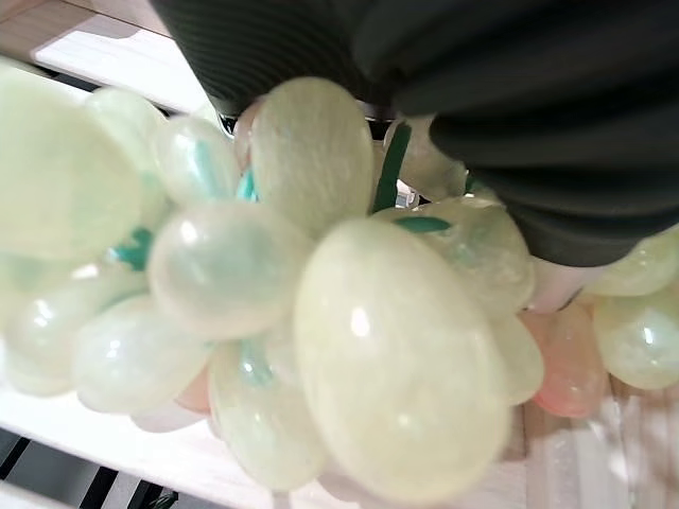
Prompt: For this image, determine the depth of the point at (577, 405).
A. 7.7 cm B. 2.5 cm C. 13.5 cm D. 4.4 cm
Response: A.

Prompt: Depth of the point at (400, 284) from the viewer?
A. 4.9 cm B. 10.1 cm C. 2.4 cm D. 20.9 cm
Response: A.

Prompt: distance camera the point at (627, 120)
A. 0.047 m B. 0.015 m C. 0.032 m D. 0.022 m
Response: C.

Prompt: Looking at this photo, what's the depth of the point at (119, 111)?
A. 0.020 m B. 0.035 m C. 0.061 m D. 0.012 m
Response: C.

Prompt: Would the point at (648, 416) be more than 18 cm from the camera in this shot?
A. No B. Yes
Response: A.

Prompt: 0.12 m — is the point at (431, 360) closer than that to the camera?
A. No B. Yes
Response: B.

